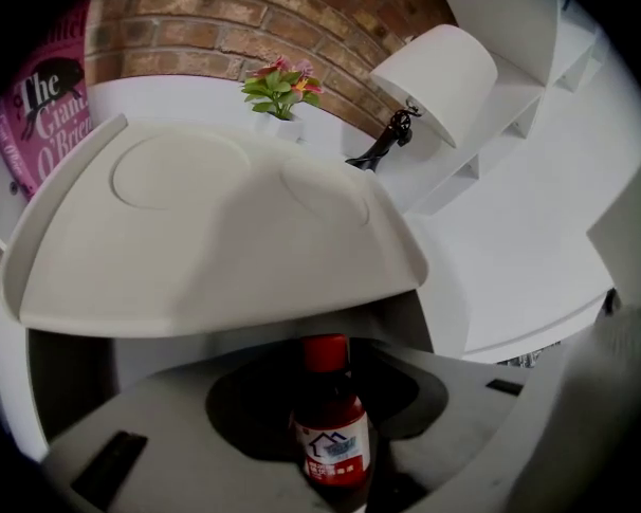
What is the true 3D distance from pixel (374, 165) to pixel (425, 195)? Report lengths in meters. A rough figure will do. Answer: 0.15 m
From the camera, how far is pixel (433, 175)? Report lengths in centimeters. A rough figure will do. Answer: 31 cm
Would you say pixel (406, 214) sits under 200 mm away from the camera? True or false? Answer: false
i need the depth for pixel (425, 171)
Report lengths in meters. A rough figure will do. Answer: 0.32 m
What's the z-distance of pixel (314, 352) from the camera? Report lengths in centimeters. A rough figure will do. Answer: 9 cm
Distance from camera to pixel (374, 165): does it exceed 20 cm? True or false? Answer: true
